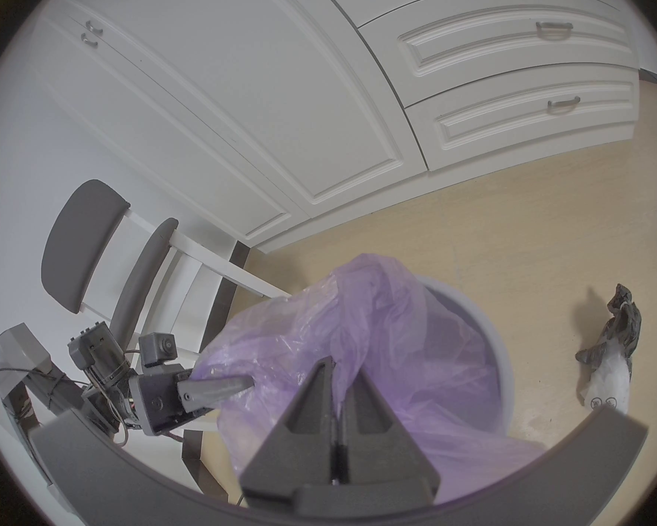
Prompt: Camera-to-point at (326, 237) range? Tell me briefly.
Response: Maybe 71cm.

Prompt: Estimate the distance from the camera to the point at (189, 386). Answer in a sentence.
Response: That's 13cm.

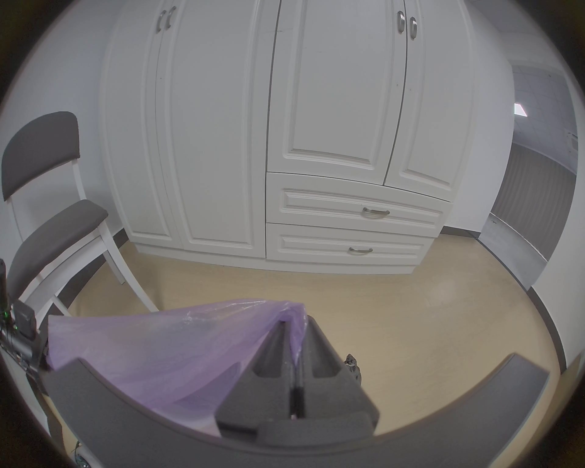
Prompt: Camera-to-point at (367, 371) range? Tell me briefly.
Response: Maybe 37cm.

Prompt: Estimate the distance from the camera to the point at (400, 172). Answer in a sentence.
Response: That's 46cm.

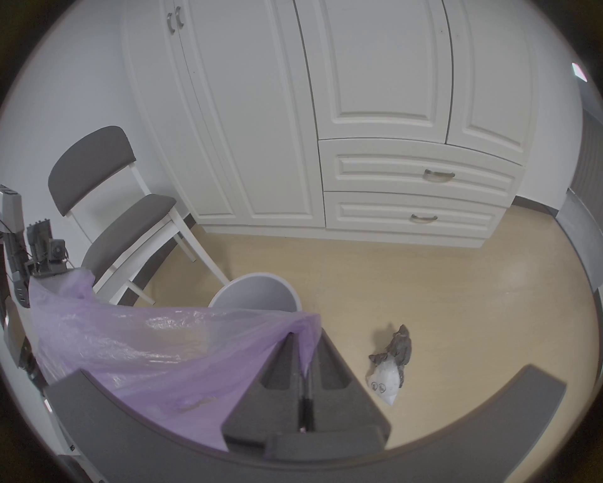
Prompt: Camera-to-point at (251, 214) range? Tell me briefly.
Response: Maybe 76cm.

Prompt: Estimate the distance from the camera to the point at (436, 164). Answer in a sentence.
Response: That's 39cm.

